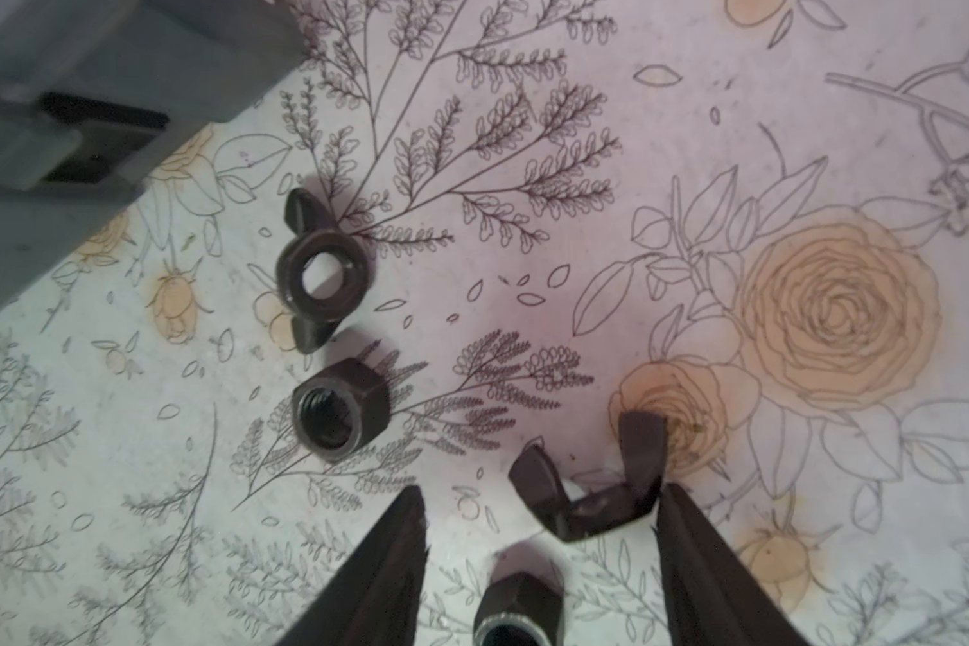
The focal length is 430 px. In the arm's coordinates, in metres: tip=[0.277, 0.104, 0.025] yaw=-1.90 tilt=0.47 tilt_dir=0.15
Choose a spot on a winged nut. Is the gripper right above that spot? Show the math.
Winged nut: pixel (590, 491)
Where the gripper would land: (547, 488)
Gap right in the image ≈ 0.009 m
Gap up in the image ≈ -0.002 m
Image right, in the arm's axes = (cos(yaw), sin(yaw)) = (cos(-1.90), sin(-1.90)) = (-0.323, -0.946)
Image up, in the arm's axes = (-sin(yaw), cos(yaw)) = (0.946, -0.323)
Move = gap right × image right + gap up × image up = 0.009 × (-0.323, -0.946) + (-0.002) × (0.946, -0.323) = (-0.005, -0.008) m
Goal = tip + move = (0.277, 0.104) + (-0.005, -0.008) = (0.272, 0.096) m
Distance to move = √((-0.005)² + (-0.008)²) = 0.009 m
Lined up (within 0.02 m)? 0.009 < 0.02, so yes
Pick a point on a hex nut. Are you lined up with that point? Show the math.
Hex nut: pixel (519, 618)
Where the gripper would land: (547, 488)
Gap right in the image ≈ -0.006 m
Gap up in the image ≈ -0.026 m
Image right, in the arm's axes = (cos(yaw), sin(yaw)) = (cos(-1.90), sin(-1.90)) = (-0.323, -0.946)
Image up, in the arm's axes = (-sin(yaw), cos(yaw)) = (0.946, -0.323)
Move = gap right × image right + gap up × image up = -0.006 × (-0.323, -0.946) + (-0.026) × (0.946, -0.323) = (-0.023, 0.014) m
Goal = tip + move = (0.277, 0.104) + (-0.023, 0.014) = (0.254, 0.118) m
Distance to move = √((-0.023)² + 0.014²) = 0.027 m
Lined up (within 0.02 m)? 0.027 ≥ 0.02, so no
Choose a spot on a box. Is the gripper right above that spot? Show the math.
Box: pixel (67, 24)
Where the gripper would land: (547, 488)
Gap right in the image ≈ -0.067 m
Gap up in the image ≈ 0.088 m
Image right, in the arm's axes = (cos(yaw), sin(yaw)) = (cos(-1.90), sin(-1.90)) = (-0.323, -0.946)
Image up, in the arm's axes = (-sin(yaw), cos(yaw)) = (0.946, -0.323)
Move = gap right × image right + gap up × image up = -0.067 × (-0.323, -0.946) + 0.088 × (0.946, -0.323) = (0.105, 0.035) m
Goal = tip + move = (0.277, 0.104) + (0.105, 0.035) = (0.382, 0.139) m
Distance to move = √(0.105² + 0.035²) = 0.111 m
Lined up (within 0.02 m)? 0.111 ≥ 0.02, so no
